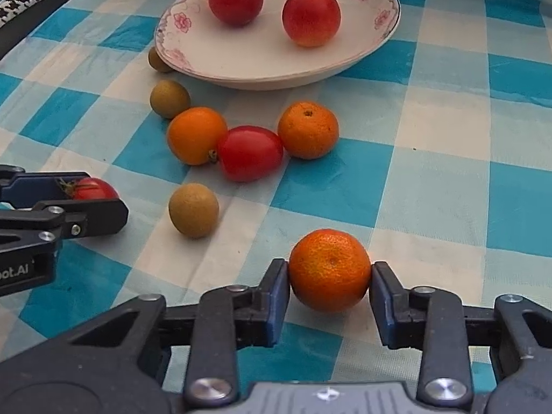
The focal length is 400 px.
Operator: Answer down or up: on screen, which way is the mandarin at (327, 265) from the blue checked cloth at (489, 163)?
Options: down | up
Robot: down
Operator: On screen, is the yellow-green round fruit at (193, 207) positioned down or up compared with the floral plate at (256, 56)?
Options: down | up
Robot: down
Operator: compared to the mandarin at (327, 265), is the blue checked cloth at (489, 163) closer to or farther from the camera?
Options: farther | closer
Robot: farther
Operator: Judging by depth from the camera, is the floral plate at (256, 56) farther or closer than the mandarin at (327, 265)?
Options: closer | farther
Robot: farther
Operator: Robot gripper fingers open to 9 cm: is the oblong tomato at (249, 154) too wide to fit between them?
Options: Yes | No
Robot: No
